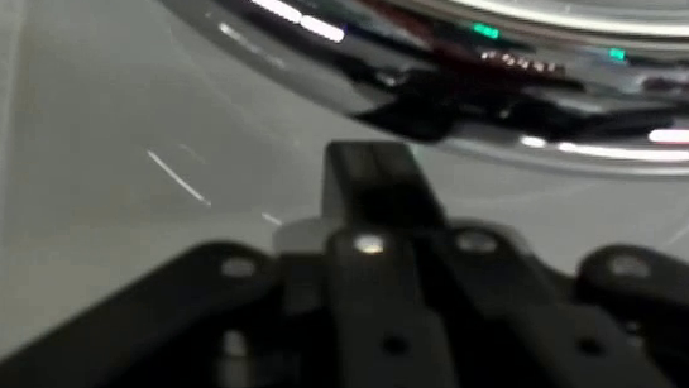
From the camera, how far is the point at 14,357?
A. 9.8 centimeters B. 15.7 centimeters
A.
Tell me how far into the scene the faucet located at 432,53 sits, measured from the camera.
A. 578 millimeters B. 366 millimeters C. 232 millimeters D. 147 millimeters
D.
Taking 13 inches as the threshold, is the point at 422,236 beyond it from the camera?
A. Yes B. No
B.
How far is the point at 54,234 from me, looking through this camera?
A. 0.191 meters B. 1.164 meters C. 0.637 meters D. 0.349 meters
A.
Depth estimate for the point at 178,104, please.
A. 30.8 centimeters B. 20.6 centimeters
B.
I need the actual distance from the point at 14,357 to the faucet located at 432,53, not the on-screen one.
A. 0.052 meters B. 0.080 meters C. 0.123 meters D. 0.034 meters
B.
